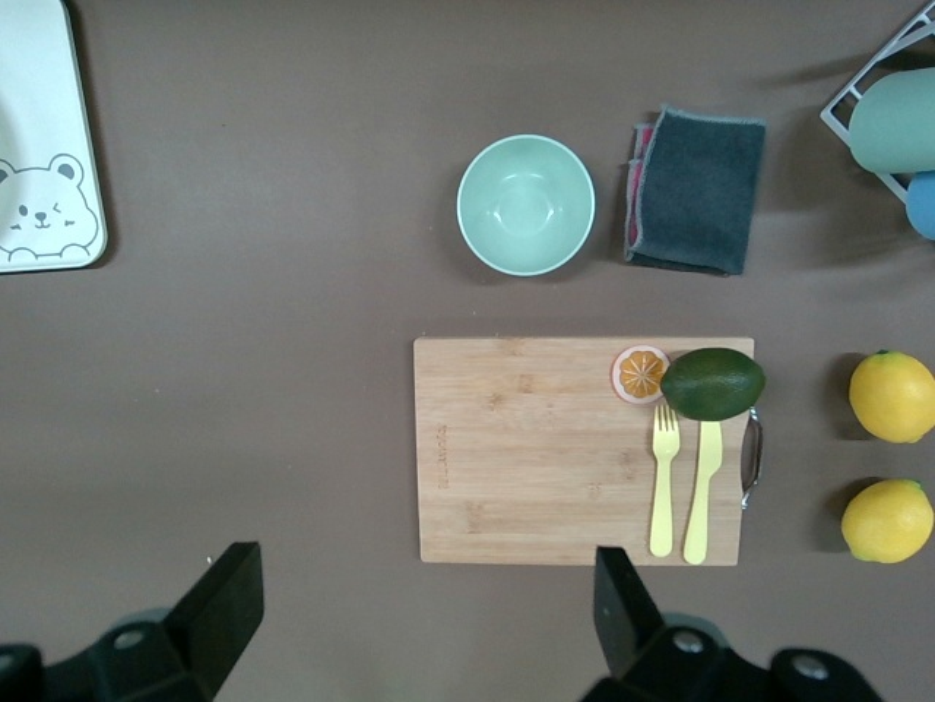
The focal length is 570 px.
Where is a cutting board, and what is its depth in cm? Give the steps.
Pixel: (541, 446)
Opposite edges: (583, 338), (583, 565)
Size in the image = 565 - 338 = 227 px
Physical size ≈ 23.8 cm
Depth = focal length * physical size / size in the image = 570 * 23.8 / 227 = 59.8 cm
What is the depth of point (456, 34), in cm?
52.6
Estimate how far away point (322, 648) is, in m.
0.637
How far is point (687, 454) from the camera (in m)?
0.560
